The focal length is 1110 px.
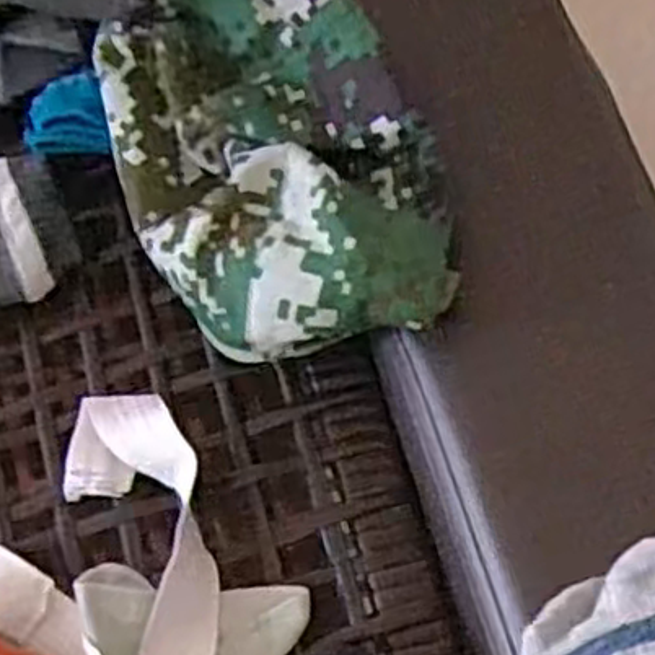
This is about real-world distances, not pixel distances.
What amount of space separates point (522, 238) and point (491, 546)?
0.451 feet

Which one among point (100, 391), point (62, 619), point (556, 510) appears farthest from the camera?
point (100, 391)

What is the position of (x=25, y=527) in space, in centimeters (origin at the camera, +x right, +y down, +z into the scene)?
(-14.2, 9.4, 52.3)

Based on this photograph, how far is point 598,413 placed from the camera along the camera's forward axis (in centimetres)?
46.7

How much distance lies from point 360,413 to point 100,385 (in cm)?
13.4

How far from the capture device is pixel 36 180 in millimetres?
567

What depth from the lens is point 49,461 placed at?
21.26 inches

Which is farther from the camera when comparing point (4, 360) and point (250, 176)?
point (4, 360)

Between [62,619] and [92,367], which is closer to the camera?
[62,619]

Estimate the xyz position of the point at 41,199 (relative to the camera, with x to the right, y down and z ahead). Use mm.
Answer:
(-142, -63, 563)

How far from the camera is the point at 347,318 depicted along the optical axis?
467 millimetres

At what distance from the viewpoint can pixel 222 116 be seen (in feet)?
1.664

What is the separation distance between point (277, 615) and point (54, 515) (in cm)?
12.2

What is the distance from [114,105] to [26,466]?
0.587 feet

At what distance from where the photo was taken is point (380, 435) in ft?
1.698

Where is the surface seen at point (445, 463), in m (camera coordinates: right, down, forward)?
(0.050, 0.058, 0.469)

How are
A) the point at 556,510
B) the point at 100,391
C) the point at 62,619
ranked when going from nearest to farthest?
the point at 556,510, the point at 62,619, the point at 100,391

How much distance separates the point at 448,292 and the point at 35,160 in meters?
0.233

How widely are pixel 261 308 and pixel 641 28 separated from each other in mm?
987

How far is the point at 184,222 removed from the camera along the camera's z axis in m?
0.500

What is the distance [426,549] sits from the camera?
1.621 feet

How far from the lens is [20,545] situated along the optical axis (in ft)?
1.693

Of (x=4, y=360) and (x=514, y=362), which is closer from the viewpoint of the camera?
(x=514, y=362)
